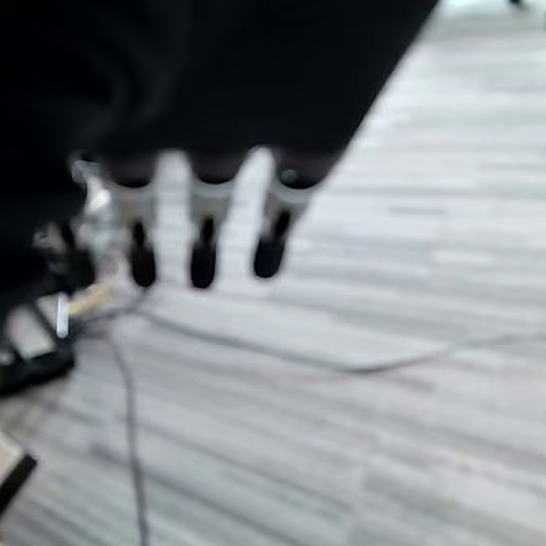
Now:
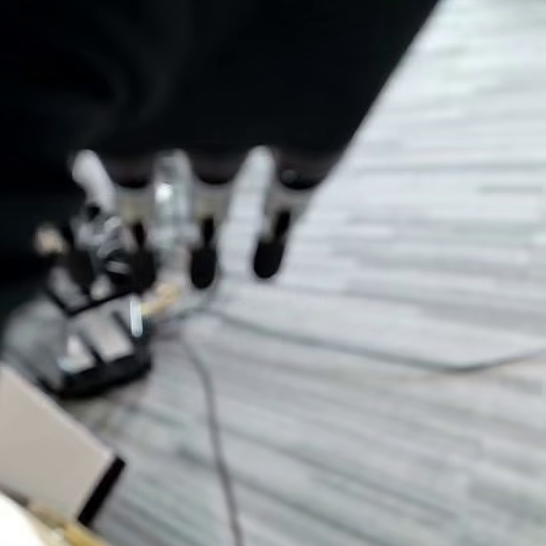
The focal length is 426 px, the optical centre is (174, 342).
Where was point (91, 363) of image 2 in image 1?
[9, 360]
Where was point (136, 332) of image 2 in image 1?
[61, 330]
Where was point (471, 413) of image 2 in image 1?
[371, 411]
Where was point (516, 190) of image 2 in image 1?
[421, 213]
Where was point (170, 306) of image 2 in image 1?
[99, 306]
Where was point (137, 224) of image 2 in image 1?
on the gripper
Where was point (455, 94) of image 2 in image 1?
[375, 127]
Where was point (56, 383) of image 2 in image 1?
out of view
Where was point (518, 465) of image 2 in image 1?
[409, 458]
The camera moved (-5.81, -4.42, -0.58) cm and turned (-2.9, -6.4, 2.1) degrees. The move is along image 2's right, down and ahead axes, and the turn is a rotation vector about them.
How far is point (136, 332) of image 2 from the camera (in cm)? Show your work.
Same point in image 1: (61, 330)
Lens distortion: small
Corrected for the turn = (61, 330) rotated by (2.9, 6.4, -2.1) degrees = (110, 312)
Shift in x = 110 − 136 = -26 px
Pixels from centre = 110 − 174 = -64 px
Depth = (focal length × move right − pixels from centre × move ahead) / shift = (426 × (-5.81) − (-64) × (-0.58)) / (-26) = (-2475.06 − 37.12) / (-26) = -2512.18 / (-26) = 96.6 cm
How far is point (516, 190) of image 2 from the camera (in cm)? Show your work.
Same point in image 1: (421, 213)
Lens distortion: small
Corrected for the turn = (421, 213) rotated by (2.9, 6.4, -2.1) degrees = (489, 167)
Shift in x = 489 − 516 = -27 px
Pixels from centre = 489 − 174 = 315 px
Depth = (focal length × move right − pixels from centre × move ahead) / shift = (426 × (-5.81) − 315 × (-0.58)) / (-27) = (-2475.06 − (-182.7)) / (-27) = -2292.36 / (-27) = 84.9 cm
